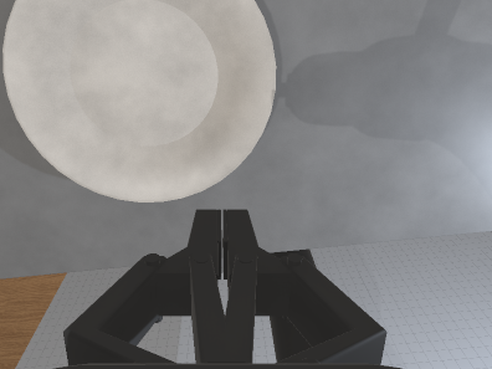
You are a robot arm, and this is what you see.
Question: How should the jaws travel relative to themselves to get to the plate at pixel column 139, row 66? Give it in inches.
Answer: 2.6 in to the left, 1.0 in up and 8.3 in forward, gripper frame.

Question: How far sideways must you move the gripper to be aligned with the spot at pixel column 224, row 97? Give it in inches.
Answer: It's 0.2 in to the right.

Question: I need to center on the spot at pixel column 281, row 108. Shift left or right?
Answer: I'd say right.

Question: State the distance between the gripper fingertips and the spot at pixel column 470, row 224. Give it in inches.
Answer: The fingertips are 13.8 in from the spot at pixel column 470, row 224.

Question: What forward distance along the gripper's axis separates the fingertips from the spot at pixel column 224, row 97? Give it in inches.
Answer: Approximately 8.2 in.

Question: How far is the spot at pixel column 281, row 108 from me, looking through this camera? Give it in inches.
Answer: 14.6 in or so.

